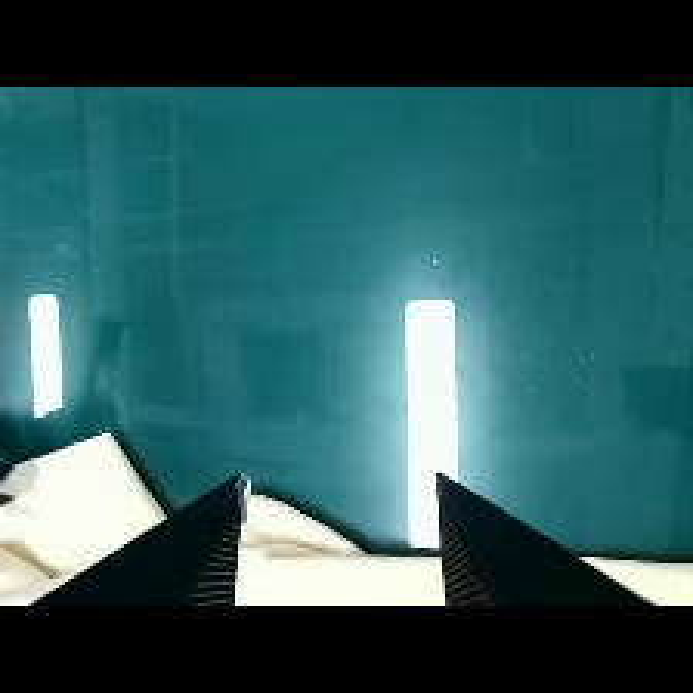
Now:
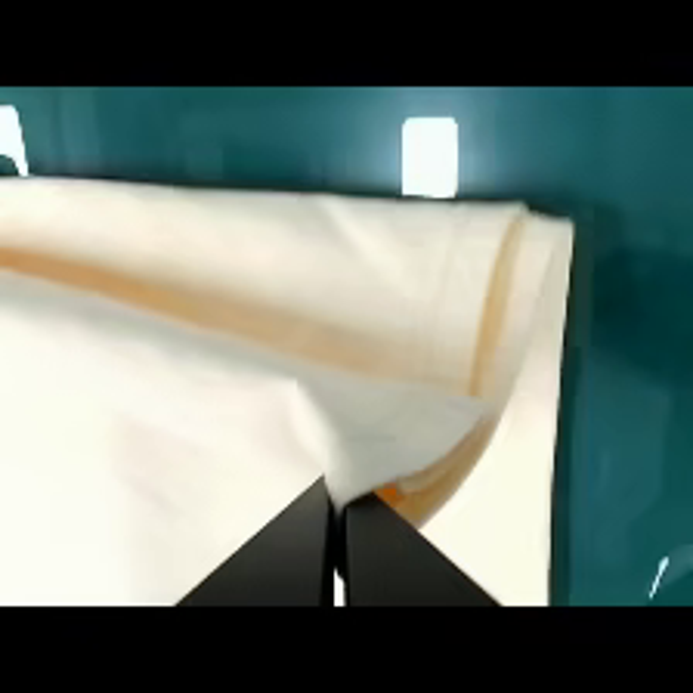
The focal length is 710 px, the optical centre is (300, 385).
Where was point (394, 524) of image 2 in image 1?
on the gripper
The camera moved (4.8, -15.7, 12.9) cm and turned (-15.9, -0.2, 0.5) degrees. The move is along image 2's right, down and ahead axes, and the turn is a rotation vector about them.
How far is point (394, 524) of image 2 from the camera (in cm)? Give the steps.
Same point in image 1: it moves with the camera, so can't triangulate
Depth ~ 13.4 cm
